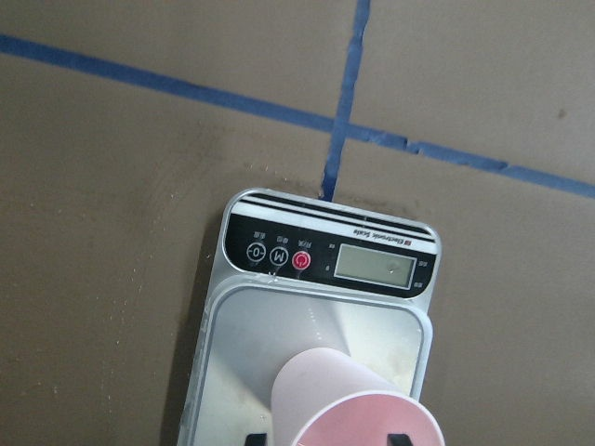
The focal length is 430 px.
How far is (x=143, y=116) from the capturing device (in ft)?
0.87

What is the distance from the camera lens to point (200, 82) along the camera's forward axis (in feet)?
0.89

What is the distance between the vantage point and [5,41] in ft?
0.81

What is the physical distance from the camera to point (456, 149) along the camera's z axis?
0.31 m

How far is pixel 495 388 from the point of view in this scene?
33.8 centimetres

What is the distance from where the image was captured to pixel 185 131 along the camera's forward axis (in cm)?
27.1

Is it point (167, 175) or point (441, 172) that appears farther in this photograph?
point (441, 172)

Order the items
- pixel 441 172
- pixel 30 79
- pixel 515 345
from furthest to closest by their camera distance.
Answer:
pixel 515 345, pixel 441 172, pixel 30 79

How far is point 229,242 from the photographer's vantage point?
26.4cm

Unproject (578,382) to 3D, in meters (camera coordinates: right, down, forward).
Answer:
(0.231, 0.129, 0.354)

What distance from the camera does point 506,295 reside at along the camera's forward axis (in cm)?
33.1

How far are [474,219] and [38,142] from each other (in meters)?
0.29

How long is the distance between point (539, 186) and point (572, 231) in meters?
0.05

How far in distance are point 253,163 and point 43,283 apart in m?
0.15

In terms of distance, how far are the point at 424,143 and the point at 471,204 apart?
5.9 cm

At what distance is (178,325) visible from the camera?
0.28 m

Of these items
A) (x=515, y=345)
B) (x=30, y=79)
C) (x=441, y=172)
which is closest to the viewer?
(x=30, y=79)

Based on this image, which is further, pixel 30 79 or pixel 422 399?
pixel 422 399

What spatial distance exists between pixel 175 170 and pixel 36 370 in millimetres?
150

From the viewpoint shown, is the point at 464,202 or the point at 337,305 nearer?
the point at 337,305

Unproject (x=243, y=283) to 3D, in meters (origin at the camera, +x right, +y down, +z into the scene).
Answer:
(-0.032, 0.034, 0.253)

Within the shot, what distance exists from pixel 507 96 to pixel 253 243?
21.4 centimetres

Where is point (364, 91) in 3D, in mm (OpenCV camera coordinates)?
(45, -91, 292)
